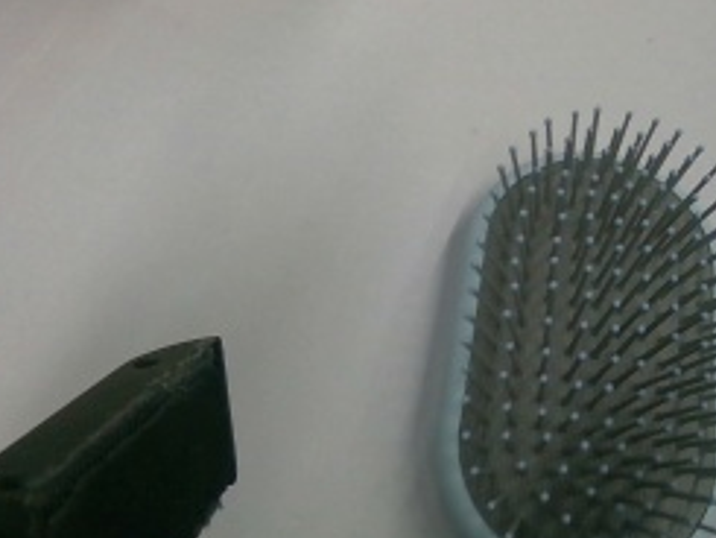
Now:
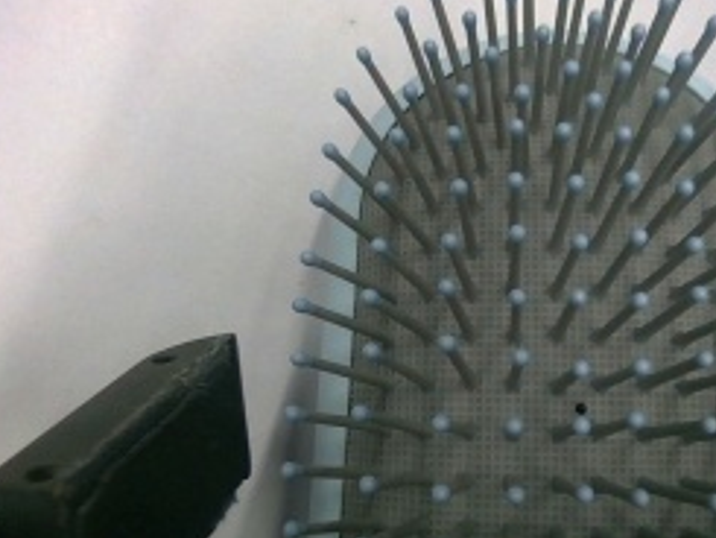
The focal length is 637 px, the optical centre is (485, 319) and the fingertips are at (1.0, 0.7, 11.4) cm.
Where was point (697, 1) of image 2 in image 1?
[682, 147]
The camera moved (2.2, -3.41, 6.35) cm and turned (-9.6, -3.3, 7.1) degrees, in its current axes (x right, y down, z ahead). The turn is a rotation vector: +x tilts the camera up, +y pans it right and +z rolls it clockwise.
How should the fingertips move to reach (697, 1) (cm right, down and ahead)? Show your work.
Match in image 1: (682, 147)
Lens distortion: small
Corrected for the turn = (682, 147) rotated by (9.6, 3.3, -7.1) degrees = (706, -7)
Disparity in x = 706 - 697 = 9 px, too small to triangulate
Estimated depth ≈ 12.5 cm
Right of the camera = (x - centre x) · depth / focal length = (697 - 485) · 12.5 / 637 = 4.2 cm
Down from the camera = (y - centre y) · depth / focal length = (1 - 319) · 12.5 / 637 = -6.2 cm
Offset = (right, down, depth) - fingertips = (4.2, -6.2, 12.5) - (1.0, 0.7, 11.4) = (3.2, -6.9, 1.1) cm
Would closing now pinch that exact spot? no
